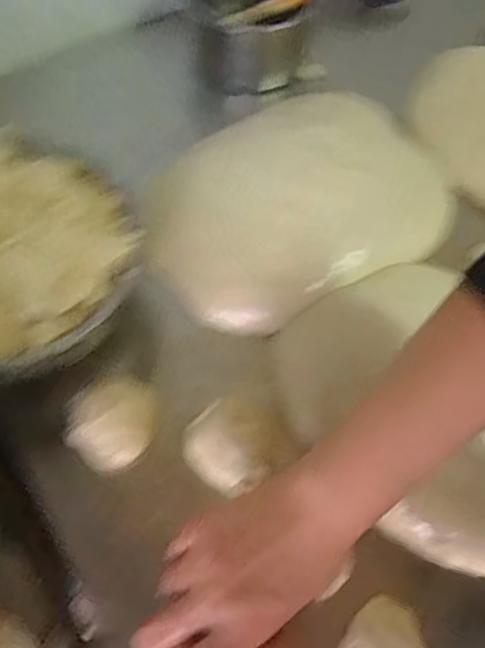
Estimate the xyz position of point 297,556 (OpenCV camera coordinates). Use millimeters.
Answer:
(31, 129, 325)

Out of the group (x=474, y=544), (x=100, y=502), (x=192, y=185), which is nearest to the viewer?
(x=474, y=544)

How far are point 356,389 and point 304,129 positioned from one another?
287mm

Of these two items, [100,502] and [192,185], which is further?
[192,185]

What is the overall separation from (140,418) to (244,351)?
0.394 feet

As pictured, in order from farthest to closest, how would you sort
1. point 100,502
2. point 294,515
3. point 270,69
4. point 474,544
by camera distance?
point 270,69, point 100,502, point 474,544, point 294,515

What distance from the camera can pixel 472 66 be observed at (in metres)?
0.76

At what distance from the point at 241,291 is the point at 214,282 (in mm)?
30

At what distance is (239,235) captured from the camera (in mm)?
593

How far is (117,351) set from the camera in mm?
575

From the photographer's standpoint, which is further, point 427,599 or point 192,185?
point 192,185

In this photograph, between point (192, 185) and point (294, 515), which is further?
point (192, 185)

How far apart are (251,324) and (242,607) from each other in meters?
0.30

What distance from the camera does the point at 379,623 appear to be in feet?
1.42

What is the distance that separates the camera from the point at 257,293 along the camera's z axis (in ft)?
1.89

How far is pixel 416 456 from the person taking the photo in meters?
0.33

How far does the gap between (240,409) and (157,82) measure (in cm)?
47.2

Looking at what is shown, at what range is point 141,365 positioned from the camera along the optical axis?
1.972 feet

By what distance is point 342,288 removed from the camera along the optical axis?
57.0cm

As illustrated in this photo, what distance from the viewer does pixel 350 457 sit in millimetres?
333

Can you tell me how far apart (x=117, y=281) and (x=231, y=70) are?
1.257 feet

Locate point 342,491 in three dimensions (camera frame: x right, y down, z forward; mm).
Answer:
(56, 94, 329)

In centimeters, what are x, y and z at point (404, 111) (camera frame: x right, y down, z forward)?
(22.1, -28.8, 82.5)
